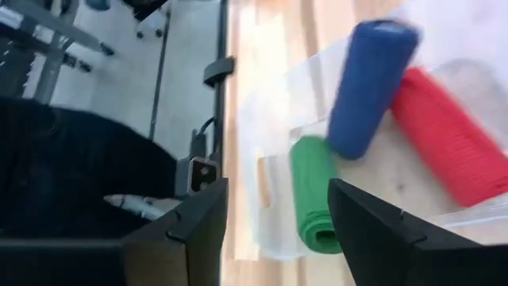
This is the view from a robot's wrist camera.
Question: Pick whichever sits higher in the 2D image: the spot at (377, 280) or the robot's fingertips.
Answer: the robot's fingertips

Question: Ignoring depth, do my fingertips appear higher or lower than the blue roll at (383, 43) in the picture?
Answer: lower

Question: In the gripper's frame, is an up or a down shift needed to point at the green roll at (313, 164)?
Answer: down

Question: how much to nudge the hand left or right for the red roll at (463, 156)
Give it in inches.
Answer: 4.7 right

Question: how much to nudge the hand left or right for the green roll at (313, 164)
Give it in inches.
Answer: 1.4 right

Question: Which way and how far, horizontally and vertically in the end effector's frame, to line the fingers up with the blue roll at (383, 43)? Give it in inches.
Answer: 2.7 right / 2.3 up

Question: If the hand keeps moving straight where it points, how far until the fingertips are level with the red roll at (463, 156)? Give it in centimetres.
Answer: 5.0

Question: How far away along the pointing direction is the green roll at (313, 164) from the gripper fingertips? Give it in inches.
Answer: 3.4

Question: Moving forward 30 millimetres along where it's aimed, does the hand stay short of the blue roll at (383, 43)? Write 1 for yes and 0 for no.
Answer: 1

